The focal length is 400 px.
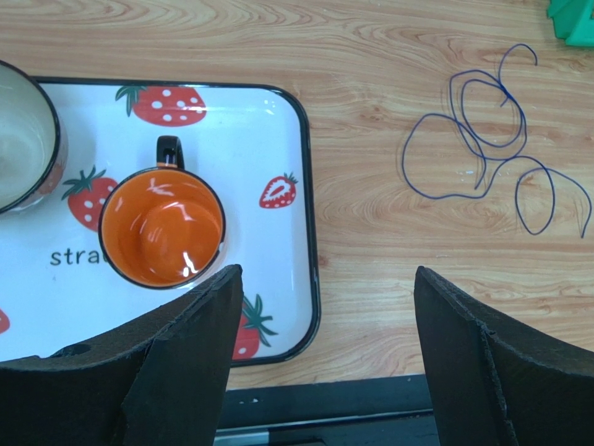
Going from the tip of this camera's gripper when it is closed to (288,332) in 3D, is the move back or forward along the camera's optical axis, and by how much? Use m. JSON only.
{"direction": "forward", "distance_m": 0.227}

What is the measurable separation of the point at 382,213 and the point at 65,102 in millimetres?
321

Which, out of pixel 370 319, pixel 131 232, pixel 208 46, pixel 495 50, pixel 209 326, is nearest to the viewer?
pixel 209 326

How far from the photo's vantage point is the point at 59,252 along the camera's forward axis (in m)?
0.367

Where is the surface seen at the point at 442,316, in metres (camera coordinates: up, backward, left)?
(-0.026, -0.108, -0.040)

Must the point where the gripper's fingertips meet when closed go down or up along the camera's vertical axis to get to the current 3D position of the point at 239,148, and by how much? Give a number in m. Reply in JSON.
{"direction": "up", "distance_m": 0.093}

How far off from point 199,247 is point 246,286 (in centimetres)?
5.6

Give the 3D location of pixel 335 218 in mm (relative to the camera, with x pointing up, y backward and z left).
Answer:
(5, -408, -40)

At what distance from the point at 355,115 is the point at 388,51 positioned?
0.299 feet

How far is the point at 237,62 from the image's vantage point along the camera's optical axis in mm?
424

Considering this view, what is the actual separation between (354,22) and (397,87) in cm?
8.9

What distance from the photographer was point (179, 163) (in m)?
0.347

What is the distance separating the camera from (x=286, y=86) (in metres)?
0.426

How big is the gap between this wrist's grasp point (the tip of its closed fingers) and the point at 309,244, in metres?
0.239

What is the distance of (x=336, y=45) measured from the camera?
44.3 cm

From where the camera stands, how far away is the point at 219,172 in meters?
0.397

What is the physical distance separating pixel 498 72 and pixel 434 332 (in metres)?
0.457

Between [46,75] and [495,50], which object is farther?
[495,50]

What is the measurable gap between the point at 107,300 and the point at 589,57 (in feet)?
2.055

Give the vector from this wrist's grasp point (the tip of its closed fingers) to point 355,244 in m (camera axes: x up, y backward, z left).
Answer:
(-0.001, -0.257, -0.048)

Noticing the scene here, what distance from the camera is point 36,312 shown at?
356 millimetres

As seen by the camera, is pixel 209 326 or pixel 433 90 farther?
pixel 433 90

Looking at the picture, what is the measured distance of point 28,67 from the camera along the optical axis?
0.396 meters

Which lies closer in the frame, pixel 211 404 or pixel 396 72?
pixel 211 404

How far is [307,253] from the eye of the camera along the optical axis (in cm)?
39.0

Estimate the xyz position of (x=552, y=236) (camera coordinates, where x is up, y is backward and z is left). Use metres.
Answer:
(-0.016, -0.436, -0.294)

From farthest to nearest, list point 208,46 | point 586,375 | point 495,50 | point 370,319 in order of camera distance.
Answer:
1. point 495,50
2. point 208,46
3. point 370,319
4. point 586,375
